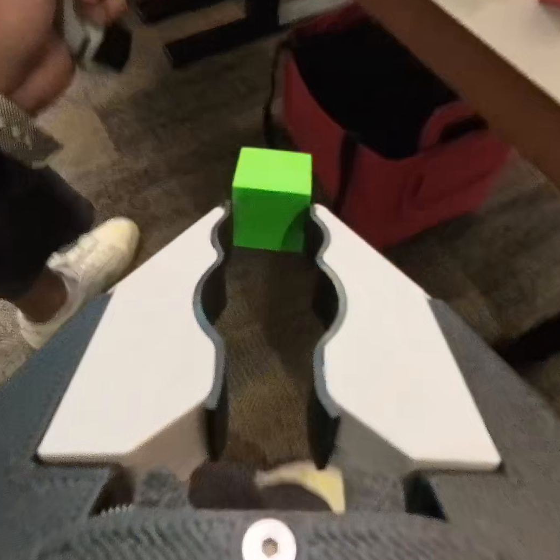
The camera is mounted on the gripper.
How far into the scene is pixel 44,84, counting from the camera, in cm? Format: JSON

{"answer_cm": 23.2}

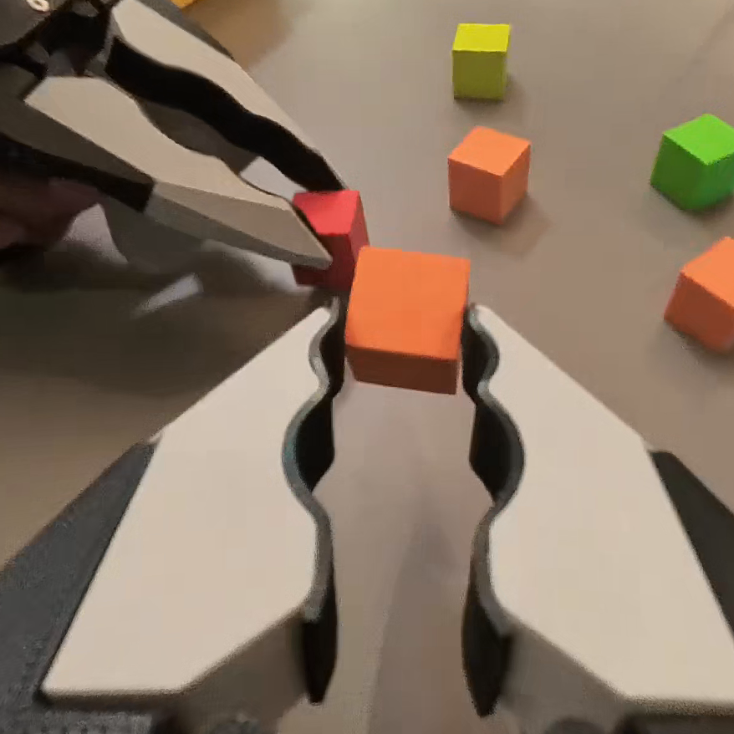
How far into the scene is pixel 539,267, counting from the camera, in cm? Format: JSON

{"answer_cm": 26.5}

